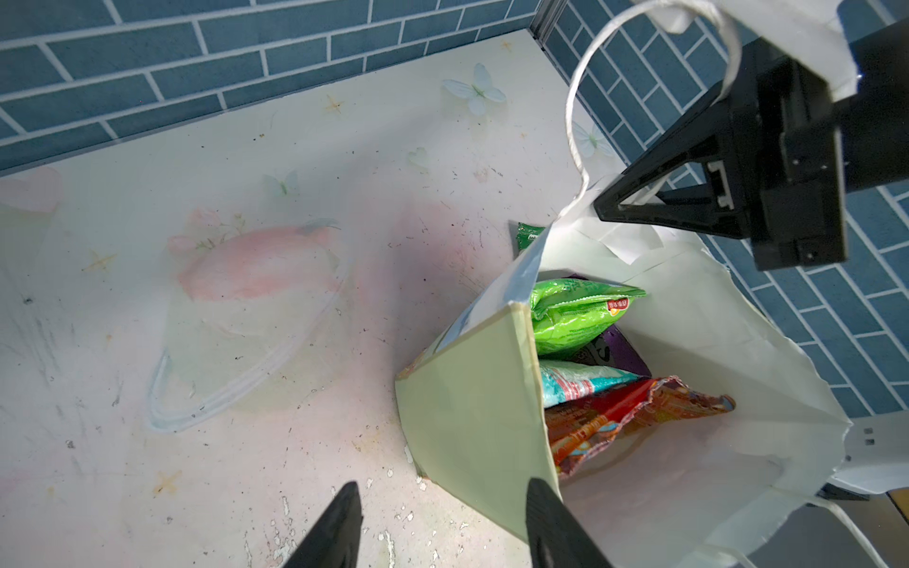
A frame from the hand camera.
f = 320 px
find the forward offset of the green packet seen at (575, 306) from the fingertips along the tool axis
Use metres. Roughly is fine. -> 0.14 metres
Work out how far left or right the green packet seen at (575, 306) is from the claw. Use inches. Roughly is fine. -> 4 inches to the right
